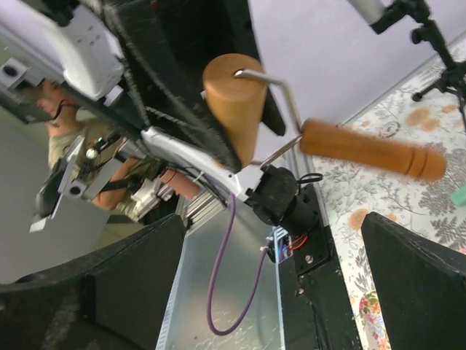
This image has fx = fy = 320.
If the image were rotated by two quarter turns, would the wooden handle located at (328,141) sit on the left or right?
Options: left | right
left
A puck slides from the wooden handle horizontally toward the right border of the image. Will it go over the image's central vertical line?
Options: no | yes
no
